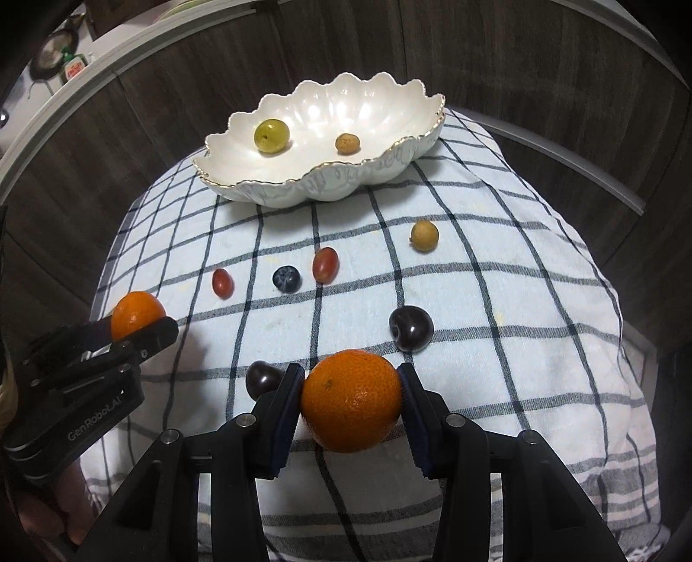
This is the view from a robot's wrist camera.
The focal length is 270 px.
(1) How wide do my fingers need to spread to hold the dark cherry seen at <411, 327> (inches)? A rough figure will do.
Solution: The dark cherry seen at <411, 327> is roughly 1 inch across.
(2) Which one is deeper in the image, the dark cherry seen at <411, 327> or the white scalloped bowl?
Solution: Of the white scalloped bowl and the dark cherry seen at <411, 327>, the more remote from the camera is the white scalloped bowl.
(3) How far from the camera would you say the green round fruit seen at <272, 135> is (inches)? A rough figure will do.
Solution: The camera sees the green round fruit seen at <272, 135> at a depth of 11 inches.
